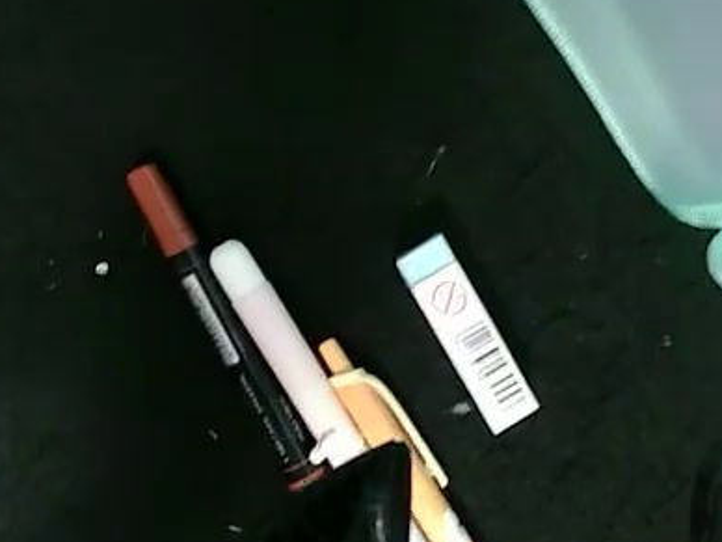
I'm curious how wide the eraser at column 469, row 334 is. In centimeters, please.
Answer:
2 cm
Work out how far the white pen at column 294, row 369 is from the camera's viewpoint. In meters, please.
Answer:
0.25 m
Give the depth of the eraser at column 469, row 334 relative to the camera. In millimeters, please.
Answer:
262 mm
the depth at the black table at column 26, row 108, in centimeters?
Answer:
24 cm
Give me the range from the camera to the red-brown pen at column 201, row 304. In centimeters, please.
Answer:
25 cm
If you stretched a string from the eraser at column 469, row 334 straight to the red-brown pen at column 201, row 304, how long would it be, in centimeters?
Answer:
8 cm
